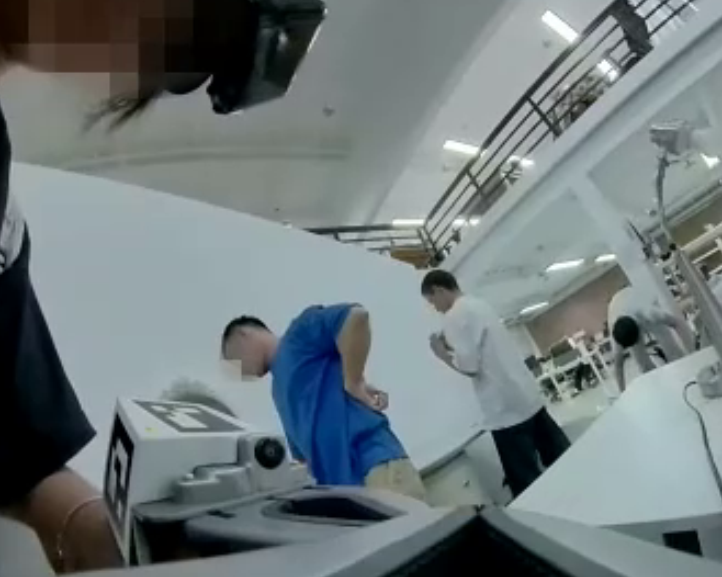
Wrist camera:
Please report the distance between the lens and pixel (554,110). About 315 centimeters.
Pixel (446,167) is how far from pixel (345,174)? About 210 centimeters.
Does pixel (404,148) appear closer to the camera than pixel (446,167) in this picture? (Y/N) Y.
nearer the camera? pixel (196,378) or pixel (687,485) Pixel (687,485).
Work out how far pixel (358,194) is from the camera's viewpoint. About 728 centimeters.
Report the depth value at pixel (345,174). About 699 centimeters.
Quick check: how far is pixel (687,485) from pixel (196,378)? About 193 centimeters.
